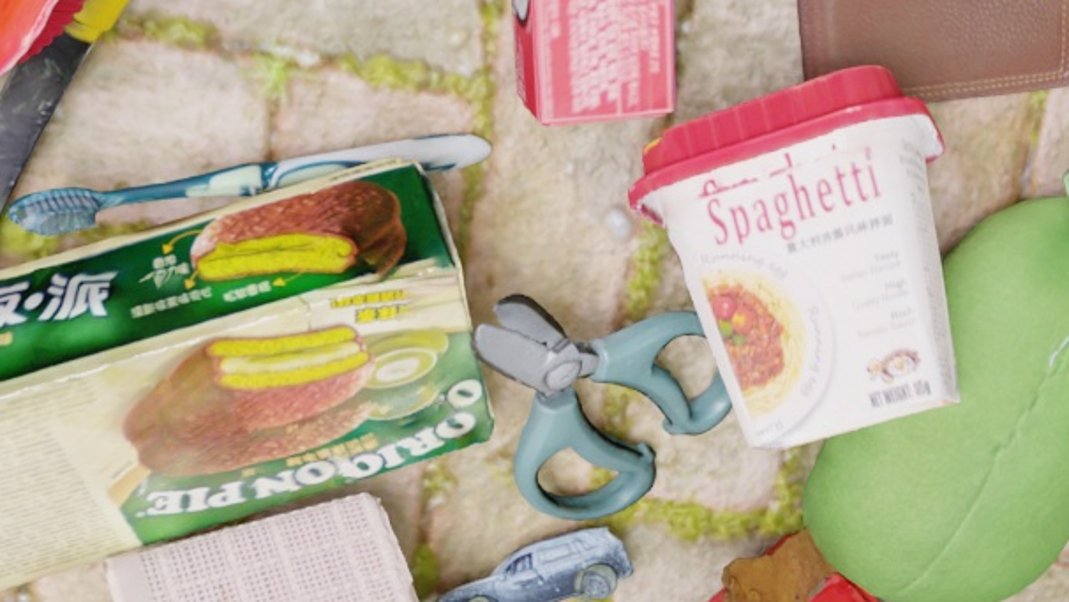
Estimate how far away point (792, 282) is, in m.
0.570
